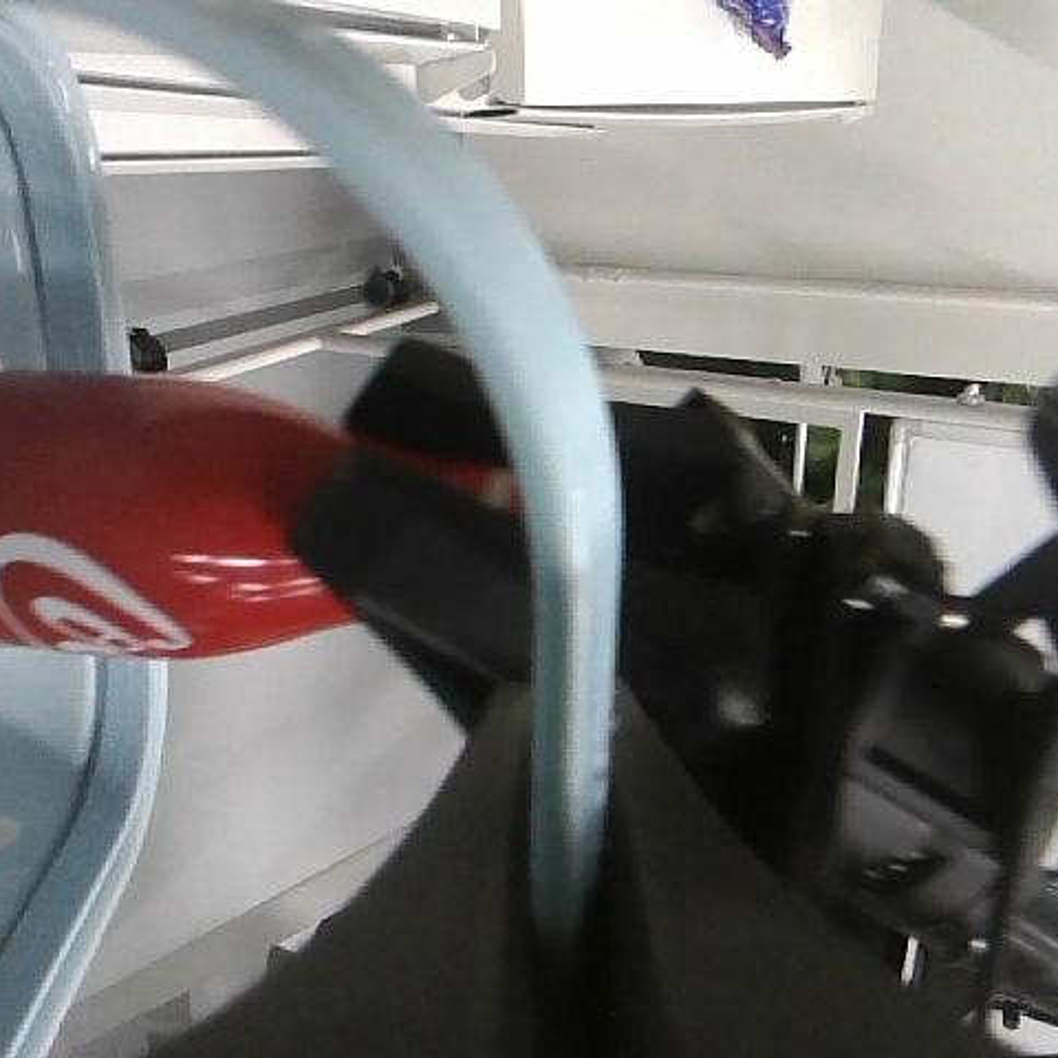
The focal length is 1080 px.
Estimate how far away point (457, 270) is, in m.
0.079
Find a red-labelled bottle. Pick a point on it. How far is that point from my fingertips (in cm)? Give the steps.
Where the fingertips would meet: pixel (560, 756), depth: about 12.0 cm
Red-labelled bottle: pixel (62, 512), depth: about 16.8 cm
Ahead = object depth - fingertip depth = 16.8 - 12.0 = 4.8 cm
Right of the fingertips: about -7.6 cm
Down from the fingertips: about -2.6 cm
Total distance = sqrt(ahead^2 + right^2 + down^2) = sqrt(4.8^2 + (-7.6)^2 + (-2.6)^2) = 9.4 cm
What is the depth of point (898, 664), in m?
0.205
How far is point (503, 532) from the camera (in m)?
0.173
